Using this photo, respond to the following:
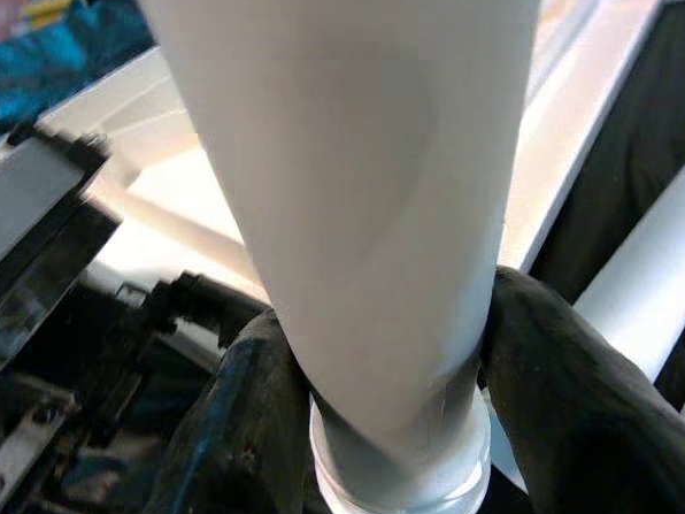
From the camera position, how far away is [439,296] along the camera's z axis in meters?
0.061

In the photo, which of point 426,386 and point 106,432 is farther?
point 106,432

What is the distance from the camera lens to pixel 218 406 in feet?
0.199

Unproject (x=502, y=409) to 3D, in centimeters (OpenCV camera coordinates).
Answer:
(2.6, 2.5, 7.4)

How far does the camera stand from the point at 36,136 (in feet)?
0.292

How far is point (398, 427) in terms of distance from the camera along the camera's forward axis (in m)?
0.075

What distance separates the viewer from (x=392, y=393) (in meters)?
0.070

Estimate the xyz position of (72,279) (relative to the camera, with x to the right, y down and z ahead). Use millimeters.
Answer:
(-53, 5, 90)

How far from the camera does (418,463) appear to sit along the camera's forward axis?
3.27 inches

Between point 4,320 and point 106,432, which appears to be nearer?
point 4,320

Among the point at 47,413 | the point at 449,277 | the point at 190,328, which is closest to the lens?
the point at 449,277

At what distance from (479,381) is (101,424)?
0.105 meters

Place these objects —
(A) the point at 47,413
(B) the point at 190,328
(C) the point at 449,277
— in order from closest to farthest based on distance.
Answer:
1. (C) the point at 449,277
2. (A) the point at 47,413
3. (B) the point at 190,328

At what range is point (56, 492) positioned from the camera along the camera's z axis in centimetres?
12.4

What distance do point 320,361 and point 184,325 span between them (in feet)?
0.369

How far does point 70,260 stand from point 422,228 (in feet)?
0.230

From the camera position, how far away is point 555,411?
0.197 feet

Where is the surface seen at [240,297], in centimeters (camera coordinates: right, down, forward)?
(-3.4, 1.3, 15.5)

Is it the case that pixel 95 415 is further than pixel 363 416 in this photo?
Yes

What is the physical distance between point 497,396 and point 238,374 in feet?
0.137

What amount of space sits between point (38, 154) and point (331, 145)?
0.225 feet

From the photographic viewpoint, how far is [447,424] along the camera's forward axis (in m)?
0.081
